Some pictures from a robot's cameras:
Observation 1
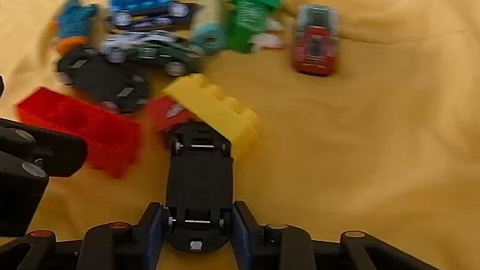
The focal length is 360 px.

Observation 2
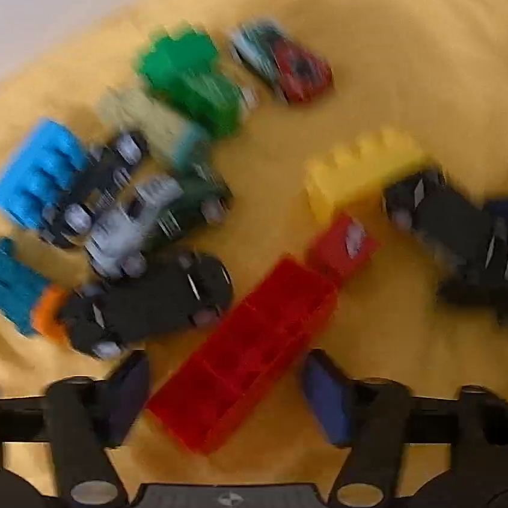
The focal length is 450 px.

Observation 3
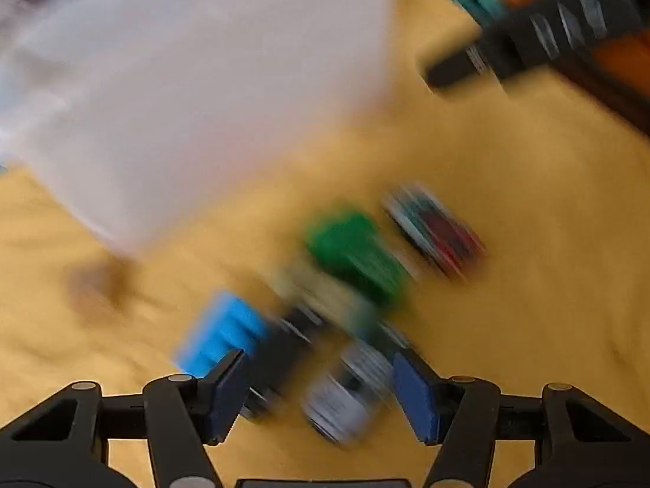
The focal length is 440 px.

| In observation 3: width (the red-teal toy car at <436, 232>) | 29 millimetres |
